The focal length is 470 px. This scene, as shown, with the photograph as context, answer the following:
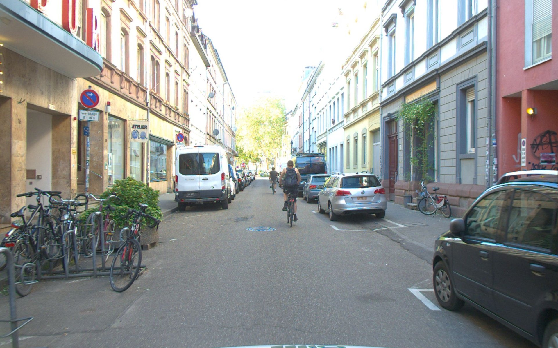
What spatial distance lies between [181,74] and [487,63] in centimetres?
2519

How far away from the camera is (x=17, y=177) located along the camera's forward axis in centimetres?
1104

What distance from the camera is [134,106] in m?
21.4

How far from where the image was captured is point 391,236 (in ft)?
38.2

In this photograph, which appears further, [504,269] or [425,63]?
[425,63]

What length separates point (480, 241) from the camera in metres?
4.65

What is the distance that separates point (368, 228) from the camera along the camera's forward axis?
1329 cm

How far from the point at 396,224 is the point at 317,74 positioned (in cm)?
3869

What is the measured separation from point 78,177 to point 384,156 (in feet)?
45.5

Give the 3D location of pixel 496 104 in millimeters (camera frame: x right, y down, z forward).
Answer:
(5371, -1599, 11814)

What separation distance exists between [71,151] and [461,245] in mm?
12369

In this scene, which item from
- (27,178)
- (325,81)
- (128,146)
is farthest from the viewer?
(325,81)

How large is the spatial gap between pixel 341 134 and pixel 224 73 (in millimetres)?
32252

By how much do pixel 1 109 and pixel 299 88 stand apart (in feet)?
211

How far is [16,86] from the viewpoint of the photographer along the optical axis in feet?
35.9

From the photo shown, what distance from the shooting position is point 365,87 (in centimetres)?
2836

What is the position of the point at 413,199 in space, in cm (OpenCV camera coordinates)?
(509, 105, 1831)

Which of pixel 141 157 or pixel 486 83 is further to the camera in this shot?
pixel 141 157

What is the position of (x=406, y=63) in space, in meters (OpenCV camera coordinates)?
(5.17, -4.32, 19.79)

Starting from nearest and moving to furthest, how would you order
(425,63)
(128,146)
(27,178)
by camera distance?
(27,178) < (425,63) < (128,146)

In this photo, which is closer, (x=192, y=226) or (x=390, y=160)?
(x=192, y=226)

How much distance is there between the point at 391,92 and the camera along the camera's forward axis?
22.0 meters

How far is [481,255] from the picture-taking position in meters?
4.58
